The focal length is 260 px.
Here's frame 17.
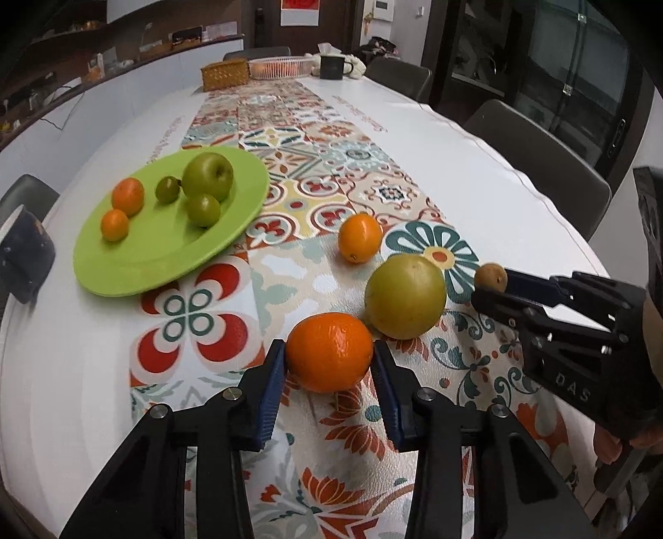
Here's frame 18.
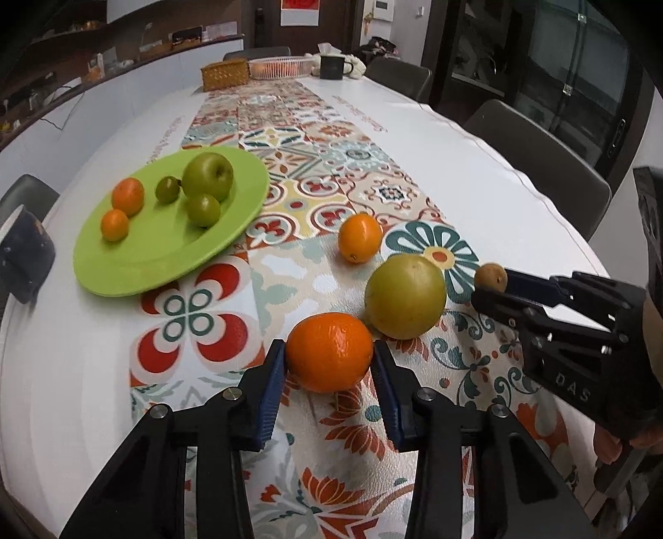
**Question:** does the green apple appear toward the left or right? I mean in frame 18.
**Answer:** left

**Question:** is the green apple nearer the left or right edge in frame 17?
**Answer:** left

